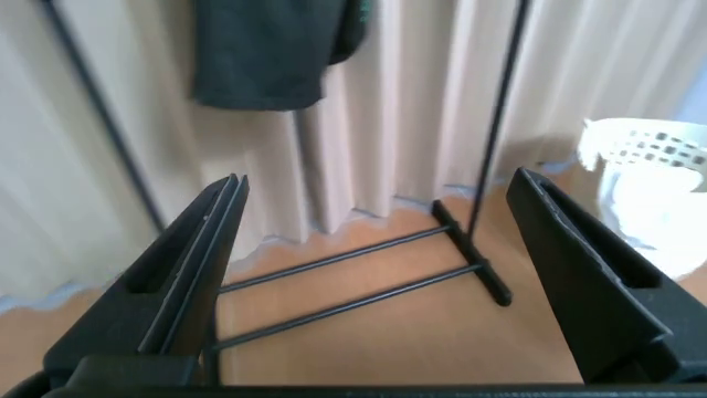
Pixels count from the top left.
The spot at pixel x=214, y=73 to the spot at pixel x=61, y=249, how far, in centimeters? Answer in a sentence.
The straight-line distance between the spot at pixel x=214, y=73 and the spot at pixel x=61, y=249 is 87.2 cm.
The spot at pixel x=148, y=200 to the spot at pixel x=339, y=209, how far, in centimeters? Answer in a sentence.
The straight-line distance between the spot at pixel x=148, y=200 and the spot at pixel x=339, y=209 is 57.2 cm.
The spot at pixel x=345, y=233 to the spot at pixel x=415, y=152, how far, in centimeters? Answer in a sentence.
The straight-line distance between the spot at pixel x=345, y=233 and the spot at pixel x=415, y=152 is 34.8 cm.
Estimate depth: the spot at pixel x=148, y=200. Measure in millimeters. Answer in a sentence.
Along the camera's viewing axis, the spot at pixel x=148, y=200 is 678 mm out.
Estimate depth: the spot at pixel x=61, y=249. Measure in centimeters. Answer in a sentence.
Looking through the camera, the spot at pixel x=61, y=249 is about 94.5 cm away.
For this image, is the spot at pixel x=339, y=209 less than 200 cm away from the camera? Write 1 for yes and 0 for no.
1
